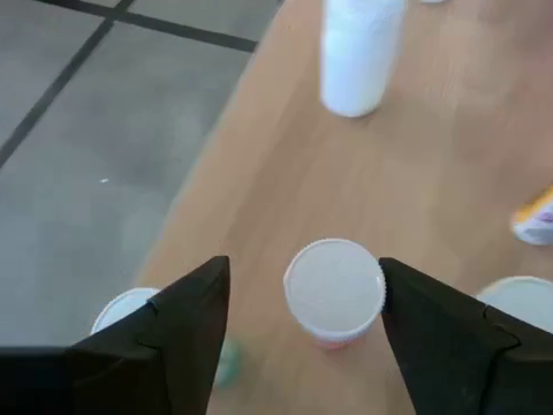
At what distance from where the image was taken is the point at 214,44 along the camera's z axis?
1.612 m

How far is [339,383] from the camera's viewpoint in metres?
0.140

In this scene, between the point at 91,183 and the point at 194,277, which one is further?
the point at 91,183

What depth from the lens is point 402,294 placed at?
0.088 m

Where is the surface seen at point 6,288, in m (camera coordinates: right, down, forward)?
(-0.897, 0.270, 1.224)

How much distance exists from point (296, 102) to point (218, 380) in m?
0.139

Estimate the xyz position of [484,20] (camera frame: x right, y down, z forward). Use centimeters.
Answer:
(11.8, -10.6, 21.0)

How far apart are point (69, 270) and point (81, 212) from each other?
0.690 feet

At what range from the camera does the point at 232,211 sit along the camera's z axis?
0.575ft

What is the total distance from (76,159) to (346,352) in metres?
1.520

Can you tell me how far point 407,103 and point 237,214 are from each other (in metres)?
0.104

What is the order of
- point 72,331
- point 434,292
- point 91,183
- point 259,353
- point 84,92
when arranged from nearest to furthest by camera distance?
point 434,292 < point 259,353 < point 72,331 < point 91,183 < point 84,92

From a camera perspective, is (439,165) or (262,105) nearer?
(439,165)

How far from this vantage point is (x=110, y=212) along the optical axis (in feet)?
4.291

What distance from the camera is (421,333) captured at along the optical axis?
8.1 cm

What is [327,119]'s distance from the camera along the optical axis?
0.630 feet

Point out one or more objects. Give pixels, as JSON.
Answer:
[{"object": "small white-capped bottle", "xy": [334, 292]}]

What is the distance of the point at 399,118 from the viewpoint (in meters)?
0.188
